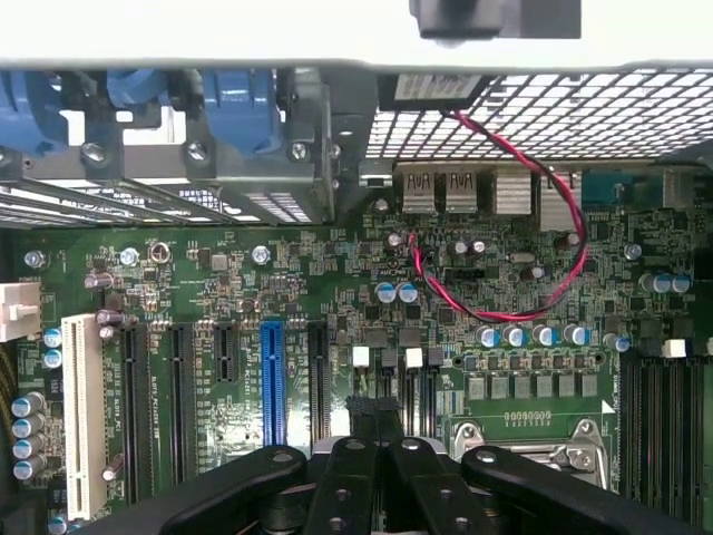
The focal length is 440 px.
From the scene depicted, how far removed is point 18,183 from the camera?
9.2 centimetres

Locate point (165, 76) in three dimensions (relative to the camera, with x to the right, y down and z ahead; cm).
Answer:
(-3.5, -3.6, 8.0)

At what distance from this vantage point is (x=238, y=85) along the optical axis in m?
0.073

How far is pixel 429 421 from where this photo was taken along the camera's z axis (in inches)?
7.87

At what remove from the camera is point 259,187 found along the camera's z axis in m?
0.097

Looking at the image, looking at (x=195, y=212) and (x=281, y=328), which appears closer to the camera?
(x=195, y=212)

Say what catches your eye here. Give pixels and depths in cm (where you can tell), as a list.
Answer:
- CPU socket (524, 447)
- red-black wire (576, 215)
- motherboard (224, 290): 19.8 cm

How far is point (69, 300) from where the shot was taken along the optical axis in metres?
0.195

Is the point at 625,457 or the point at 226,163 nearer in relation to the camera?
the point at 226,163

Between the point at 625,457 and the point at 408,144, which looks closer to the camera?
the point at 408,144

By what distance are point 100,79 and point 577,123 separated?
0.116 m

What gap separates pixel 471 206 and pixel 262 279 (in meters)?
0.097

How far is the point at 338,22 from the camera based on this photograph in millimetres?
47

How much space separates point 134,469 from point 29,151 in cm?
16.3

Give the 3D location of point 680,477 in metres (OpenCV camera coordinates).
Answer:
(0.153, 0.097, 0.204)

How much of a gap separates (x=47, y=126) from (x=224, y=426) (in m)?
0.154

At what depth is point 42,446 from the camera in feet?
0.641

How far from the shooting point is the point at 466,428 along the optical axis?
202 mm
